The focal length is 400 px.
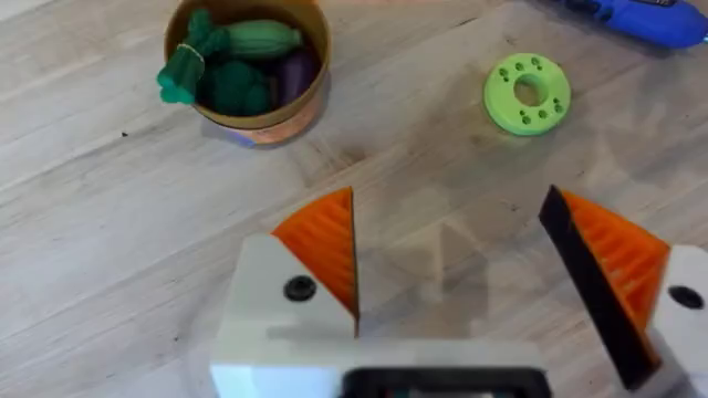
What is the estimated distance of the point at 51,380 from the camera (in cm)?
30.1

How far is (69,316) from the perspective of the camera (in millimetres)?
313

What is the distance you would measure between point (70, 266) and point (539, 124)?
1.318 ft

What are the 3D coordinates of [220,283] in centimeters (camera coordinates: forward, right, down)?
(32.0, -10.3, 6.4)

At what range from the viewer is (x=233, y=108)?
30.0cm

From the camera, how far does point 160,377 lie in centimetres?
30.4

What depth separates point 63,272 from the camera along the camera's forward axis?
322 mm

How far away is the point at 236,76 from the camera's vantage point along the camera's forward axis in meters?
0.30

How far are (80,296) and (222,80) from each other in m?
0.20

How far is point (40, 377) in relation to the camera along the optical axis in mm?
301

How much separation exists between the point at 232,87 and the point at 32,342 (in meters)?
0.25

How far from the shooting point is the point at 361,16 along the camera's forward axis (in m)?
0.38

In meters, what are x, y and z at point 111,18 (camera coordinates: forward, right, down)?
(0.374, -0.223, -0.172)

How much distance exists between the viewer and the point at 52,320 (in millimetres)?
312

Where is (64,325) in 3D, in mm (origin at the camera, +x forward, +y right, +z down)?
(311, -221, 95)
